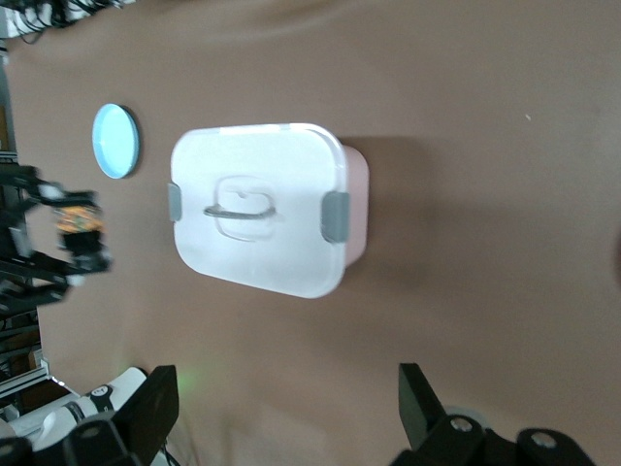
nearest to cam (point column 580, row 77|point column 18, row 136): Point column 580, row 77.
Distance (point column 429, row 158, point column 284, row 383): 531 millimetres.
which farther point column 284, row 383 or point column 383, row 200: Point column 284, row 383.
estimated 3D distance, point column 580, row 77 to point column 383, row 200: 294 millimetres.
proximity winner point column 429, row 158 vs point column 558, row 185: Point column 558, row 185.
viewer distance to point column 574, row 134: 460 millimetres.
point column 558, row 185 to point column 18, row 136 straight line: 1573 millimetres.
